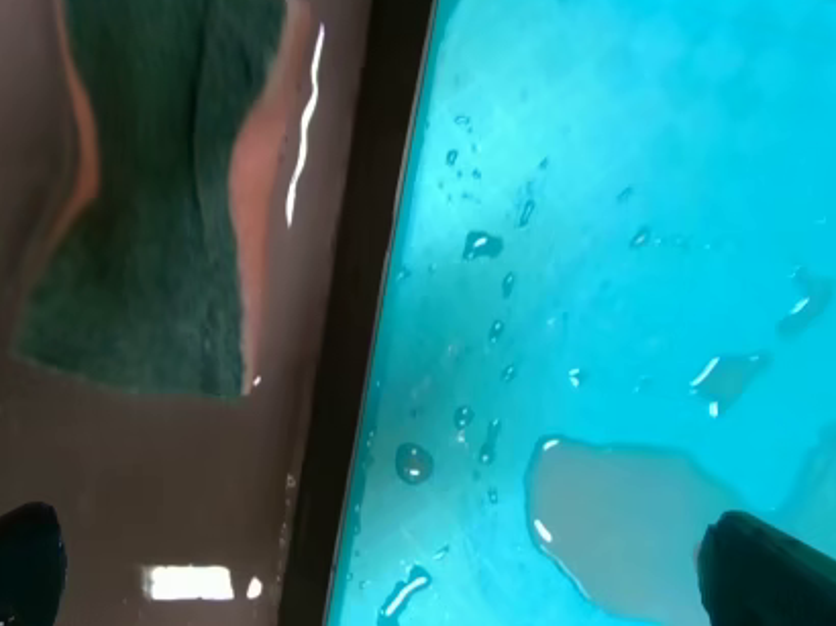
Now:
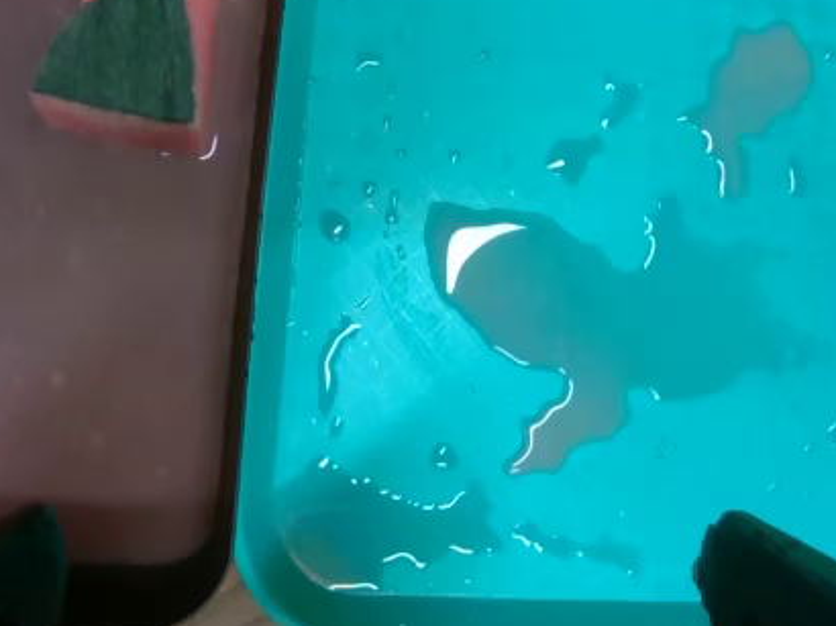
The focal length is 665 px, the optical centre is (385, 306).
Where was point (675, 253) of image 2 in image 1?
[829, 491]
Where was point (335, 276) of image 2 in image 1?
[409, 523]
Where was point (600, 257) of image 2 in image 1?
[734, 498]
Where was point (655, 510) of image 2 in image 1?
out of view
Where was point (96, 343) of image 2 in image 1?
[118, 601]
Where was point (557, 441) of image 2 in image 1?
out of view
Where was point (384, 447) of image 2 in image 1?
out of view
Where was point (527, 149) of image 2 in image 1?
[672, 367]
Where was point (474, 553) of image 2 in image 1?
out of view
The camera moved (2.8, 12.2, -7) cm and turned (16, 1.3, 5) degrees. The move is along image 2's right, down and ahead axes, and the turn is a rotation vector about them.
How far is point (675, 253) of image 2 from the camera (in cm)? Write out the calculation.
Same point in image 1: (829, 491)
Lens distortion: small
Corrected for the turn = (829, 491) rotated by (-16, -1.3, -5) degrees = (883, 663)
Shift in y = 663 − 253 = 410 px
Pixels from centre = 663 − 306 = 357 px
Depth = (focal length × move down − pixels from centre × move ahead) / shift = (665 × 12.2 − 357 × (-7)) / 410 = (8113 − (-2499)) / 410 = 10612 / 410 = 25.9 cm
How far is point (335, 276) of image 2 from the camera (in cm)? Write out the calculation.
Same point in image 1: (409, 523)
Lens distortion: small
Corrected for the turn = (409, 523) rotated by (-16, -1.3, -5) degrees = (427, 752)
Shift in y = 752 − 276 = 476 px
Pixels from centre = 752 − 306 = 446 px
Depth = (focal length × move down − pixels from centre × move ahead) / shift = (665 × 12.2 − 446 × (-7)) / 476 = (8113 − (-3122)) / 476 = 11235 / 476 = 23.6 cm
